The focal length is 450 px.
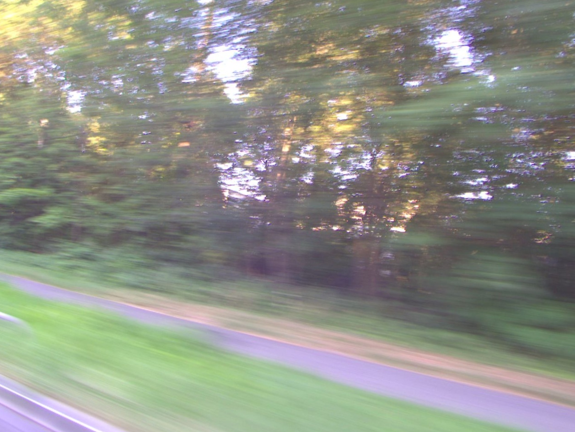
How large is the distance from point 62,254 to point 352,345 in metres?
11.6

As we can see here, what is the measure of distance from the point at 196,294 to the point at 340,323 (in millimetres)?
3568

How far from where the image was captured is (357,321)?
9.05 meters

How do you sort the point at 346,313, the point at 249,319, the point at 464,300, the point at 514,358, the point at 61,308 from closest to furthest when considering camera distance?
the point at 61,308, the point at 514,358, the point at 464,300, the point at 249,319, the point at 346,313

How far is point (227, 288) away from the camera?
11.0m

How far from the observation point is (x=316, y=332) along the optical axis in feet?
28.1

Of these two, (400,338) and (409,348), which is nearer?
(409,348)

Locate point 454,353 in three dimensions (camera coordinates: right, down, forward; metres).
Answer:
(2.89, 2.32, 7.96)

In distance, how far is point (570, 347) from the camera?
8852 mm

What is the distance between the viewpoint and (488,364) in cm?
749

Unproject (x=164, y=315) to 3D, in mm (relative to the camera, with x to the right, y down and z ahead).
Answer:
(-2565, 1996, 9157)

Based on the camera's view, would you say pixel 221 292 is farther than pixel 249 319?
Yes

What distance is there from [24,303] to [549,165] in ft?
30.3

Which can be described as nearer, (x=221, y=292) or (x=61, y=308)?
(x=61, y=308)

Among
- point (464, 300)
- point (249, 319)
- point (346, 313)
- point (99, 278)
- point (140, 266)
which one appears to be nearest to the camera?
point (464, 300)

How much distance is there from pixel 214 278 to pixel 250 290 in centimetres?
244

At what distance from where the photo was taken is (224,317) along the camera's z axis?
9.19 metres

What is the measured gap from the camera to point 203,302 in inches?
409

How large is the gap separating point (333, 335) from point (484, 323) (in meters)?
3.70

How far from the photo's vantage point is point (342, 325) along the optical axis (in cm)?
897

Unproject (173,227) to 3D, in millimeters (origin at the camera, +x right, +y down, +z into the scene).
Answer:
(-5113, 514, 19773)

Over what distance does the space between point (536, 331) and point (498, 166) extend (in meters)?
2.92

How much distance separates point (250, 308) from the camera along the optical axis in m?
10.0
